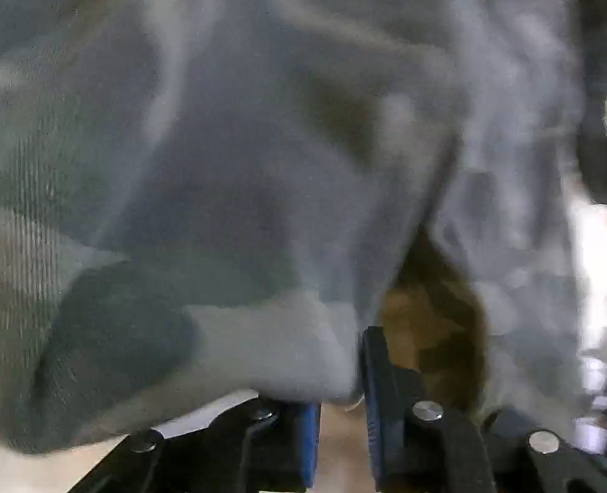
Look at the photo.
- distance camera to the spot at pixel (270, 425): 8.1 cm
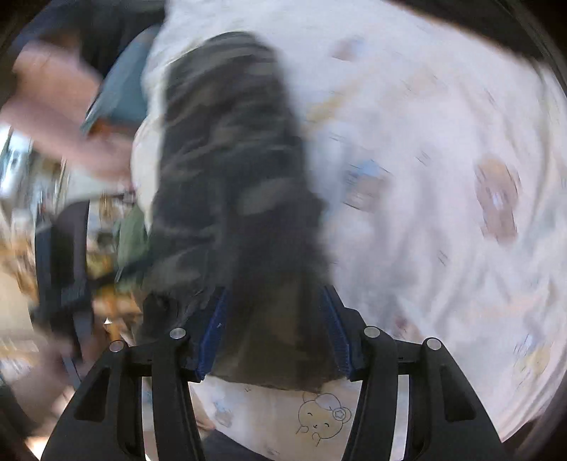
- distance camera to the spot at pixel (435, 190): 12.8 cm
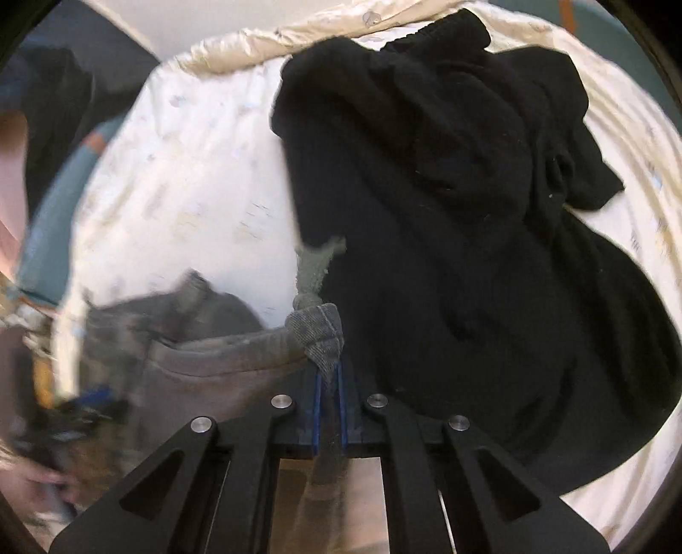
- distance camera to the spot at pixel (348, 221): 18.4 cm
